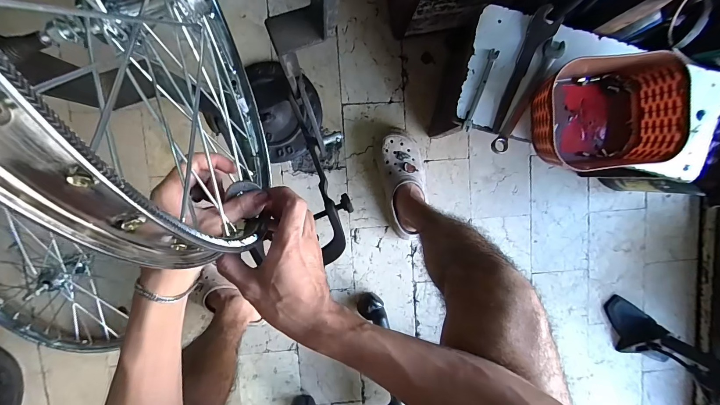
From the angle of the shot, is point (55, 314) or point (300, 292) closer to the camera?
point (300, 292)

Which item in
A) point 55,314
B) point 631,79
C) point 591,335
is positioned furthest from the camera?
point 591,335

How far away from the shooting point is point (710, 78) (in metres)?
0.527

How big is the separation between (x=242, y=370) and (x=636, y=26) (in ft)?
3.496

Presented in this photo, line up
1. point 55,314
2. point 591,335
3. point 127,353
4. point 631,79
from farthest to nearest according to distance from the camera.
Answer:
point 591,335
point 55,314
point 631,79
point 127,353

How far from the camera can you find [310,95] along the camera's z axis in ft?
2.302

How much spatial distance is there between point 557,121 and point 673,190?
1.205ft

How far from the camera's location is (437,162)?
0.755 meters

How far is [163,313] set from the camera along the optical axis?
0.263m

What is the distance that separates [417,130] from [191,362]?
0.626 metres

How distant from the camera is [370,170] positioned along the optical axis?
74.5 centimetres

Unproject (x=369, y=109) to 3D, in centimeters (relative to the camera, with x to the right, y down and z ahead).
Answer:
(2.2, -21.9, 72.8)

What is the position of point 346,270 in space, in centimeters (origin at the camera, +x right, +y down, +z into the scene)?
(-3.3, 16.8, 76.5)

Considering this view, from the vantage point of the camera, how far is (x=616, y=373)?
82.6 centimetres

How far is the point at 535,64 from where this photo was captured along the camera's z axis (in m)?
0.503

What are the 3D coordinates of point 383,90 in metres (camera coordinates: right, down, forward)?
(0.056, -0.265, 0.727)

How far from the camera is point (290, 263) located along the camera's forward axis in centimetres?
27.5

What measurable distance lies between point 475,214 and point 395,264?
236 millimetres

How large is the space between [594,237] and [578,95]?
0.474 metres

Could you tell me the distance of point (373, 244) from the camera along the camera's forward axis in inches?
30.05

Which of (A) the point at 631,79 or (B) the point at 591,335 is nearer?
(A) the point at 631,79

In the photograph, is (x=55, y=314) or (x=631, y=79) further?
(x=55, y=314)

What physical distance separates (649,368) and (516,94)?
86.1cm
